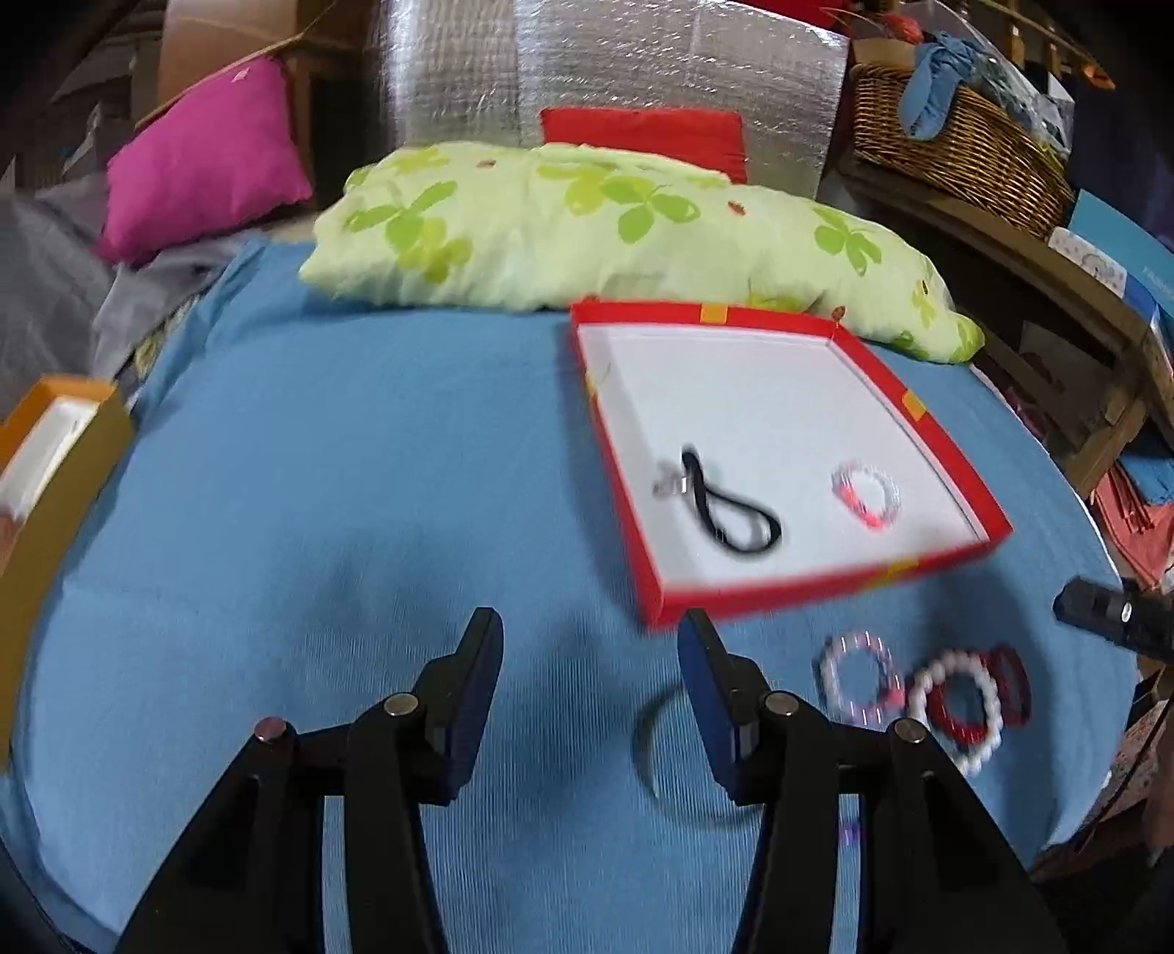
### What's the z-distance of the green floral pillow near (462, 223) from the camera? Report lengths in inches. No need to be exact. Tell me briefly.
13 in, roughly.

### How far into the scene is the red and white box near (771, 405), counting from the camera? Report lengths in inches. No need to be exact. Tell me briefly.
Somewhere near 12 in.

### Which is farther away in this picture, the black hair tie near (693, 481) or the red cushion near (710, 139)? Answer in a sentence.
The red cushion lies farther out.

